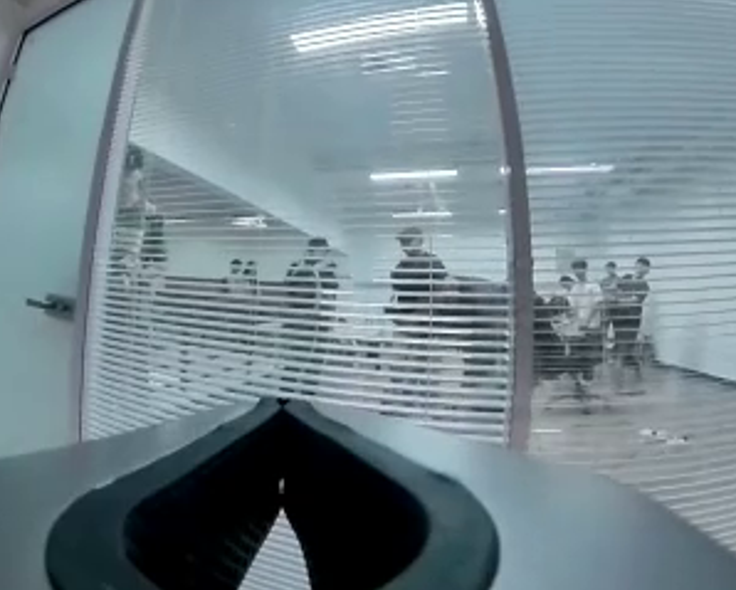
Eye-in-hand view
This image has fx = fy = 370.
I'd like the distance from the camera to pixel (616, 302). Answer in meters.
0.618
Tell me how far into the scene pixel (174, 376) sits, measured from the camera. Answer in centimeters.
77.8
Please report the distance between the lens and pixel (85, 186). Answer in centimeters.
86.1
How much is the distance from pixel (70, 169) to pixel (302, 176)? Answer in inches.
32.1
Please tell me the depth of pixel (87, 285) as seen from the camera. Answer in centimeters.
82.8
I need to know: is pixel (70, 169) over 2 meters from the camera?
no
